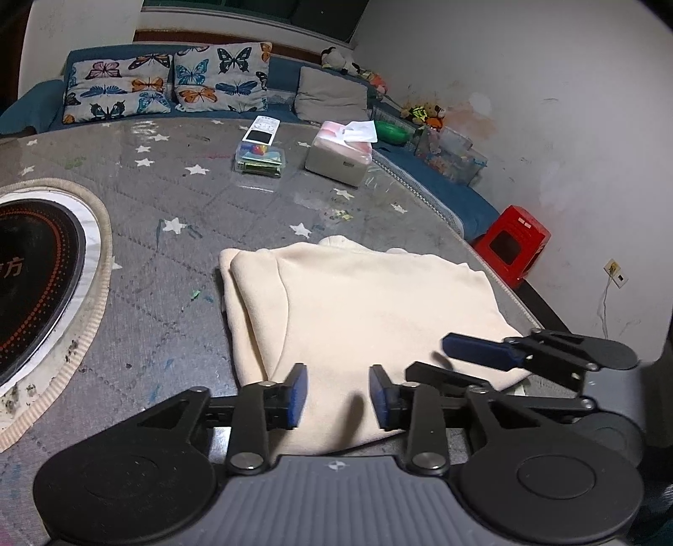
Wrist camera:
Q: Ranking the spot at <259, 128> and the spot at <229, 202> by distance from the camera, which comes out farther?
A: spot at <259, 128>
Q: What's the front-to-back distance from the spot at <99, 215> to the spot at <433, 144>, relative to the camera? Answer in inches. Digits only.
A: 63.2
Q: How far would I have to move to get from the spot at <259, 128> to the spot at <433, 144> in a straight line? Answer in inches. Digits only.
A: 68.1
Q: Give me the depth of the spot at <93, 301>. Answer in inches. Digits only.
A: 6.8
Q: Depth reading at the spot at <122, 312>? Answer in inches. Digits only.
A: 7.0
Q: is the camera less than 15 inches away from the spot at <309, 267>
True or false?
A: true
